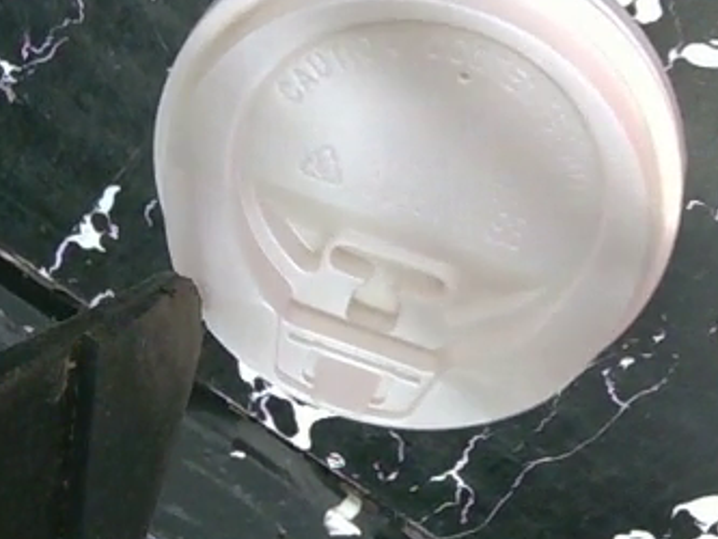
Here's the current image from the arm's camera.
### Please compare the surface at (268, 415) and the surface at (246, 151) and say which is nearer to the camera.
The surface at (246, 151).

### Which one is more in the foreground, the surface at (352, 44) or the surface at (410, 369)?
The surface at (352, 44).

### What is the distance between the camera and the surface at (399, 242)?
About 6.0 inches.

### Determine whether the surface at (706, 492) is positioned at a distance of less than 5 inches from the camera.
No.

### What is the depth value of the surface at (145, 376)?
About 5.3 inches.

